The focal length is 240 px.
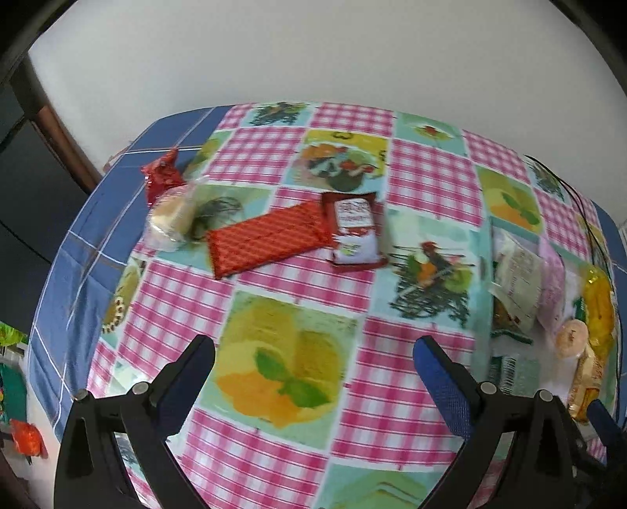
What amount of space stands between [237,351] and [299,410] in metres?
0.073

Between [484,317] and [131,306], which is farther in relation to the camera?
[131,306]

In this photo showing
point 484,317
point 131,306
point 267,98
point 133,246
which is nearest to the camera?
point 484,317

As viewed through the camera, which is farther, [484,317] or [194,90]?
[194,90]

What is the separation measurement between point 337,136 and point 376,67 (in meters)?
0.159

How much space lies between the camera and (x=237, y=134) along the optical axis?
0.328 m

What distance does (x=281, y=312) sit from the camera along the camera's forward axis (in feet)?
0.674

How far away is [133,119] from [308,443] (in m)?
0.890

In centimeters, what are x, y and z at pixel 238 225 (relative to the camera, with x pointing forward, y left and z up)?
(23.8, 7.6, 4.5)

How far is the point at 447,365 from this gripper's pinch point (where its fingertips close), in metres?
0.074

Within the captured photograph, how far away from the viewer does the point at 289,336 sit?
0.643 feet

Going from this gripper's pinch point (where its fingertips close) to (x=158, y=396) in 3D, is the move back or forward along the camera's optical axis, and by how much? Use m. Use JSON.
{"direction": "back", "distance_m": 0.071}

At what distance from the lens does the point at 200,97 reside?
0.403 meters

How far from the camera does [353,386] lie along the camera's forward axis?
0.570 ft

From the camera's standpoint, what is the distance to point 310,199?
25.5 cm

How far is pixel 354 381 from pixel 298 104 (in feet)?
1.352

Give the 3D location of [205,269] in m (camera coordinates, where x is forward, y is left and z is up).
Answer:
(0.230, 0.110, 0.000)

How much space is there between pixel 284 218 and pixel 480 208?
230 mm

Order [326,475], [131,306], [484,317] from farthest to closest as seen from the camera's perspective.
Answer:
1. [131,306]
2. [484,317]
3. [326,475]

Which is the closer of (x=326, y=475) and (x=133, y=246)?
(x=326, y=475)

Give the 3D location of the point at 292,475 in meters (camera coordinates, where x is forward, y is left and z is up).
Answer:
(0.140, 0.016, -0.165)

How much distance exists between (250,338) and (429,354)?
0.494 ft

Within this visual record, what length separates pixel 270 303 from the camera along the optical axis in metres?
0.209

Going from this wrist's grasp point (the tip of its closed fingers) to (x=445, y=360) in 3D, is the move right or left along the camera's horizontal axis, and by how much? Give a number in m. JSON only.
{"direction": "right", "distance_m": 0.054}

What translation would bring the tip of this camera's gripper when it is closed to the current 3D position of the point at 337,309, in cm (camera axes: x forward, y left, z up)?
(7.3, -2.2, 0.1)

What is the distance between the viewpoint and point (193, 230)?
255mm

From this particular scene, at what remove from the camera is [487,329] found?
0.504 ft
